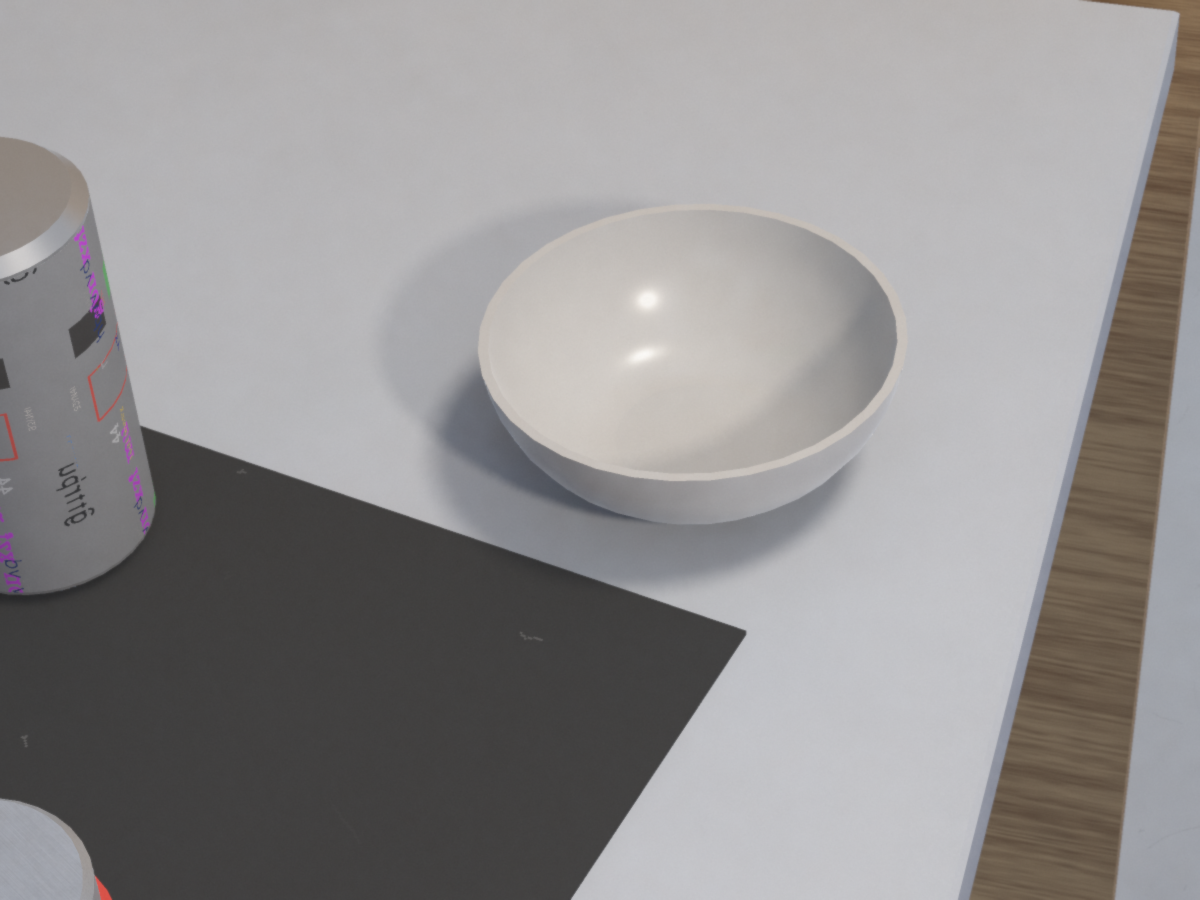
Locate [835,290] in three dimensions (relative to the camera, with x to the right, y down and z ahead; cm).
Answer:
(7.2, -4.9, 85.6)

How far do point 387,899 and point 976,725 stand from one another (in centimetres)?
16.7

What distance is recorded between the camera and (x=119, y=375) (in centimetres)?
79.3

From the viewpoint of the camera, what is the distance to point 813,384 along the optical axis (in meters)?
0.857

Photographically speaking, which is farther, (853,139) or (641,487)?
(853,139)

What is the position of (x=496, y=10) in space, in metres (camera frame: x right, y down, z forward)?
(-0.038, -0.162, 1.035)

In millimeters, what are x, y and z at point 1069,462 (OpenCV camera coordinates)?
(142, 4, 850)

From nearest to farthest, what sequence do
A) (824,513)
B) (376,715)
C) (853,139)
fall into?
1. (376,715)
2. (824,513)
3. (853,139)

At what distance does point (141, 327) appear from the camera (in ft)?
2.982

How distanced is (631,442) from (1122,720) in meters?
0.513

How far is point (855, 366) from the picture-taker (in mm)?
846

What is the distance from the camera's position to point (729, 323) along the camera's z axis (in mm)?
875

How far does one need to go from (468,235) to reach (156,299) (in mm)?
105

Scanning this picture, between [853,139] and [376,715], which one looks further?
[853,139]

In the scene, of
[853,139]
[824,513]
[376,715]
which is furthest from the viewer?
[853,139]

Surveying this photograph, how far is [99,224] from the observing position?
0.951 meters

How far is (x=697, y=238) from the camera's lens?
0.872 metres

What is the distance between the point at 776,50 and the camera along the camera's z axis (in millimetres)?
1006

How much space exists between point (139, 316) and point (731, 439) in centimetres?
20.4

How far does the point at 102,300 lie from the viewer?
2.542ft

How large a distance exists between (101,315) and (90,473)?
4.8 centimetres

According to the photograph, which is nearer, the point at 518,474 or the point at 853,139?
the point at 518,474

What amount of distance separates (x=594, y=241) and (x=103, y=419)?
0.167 metres
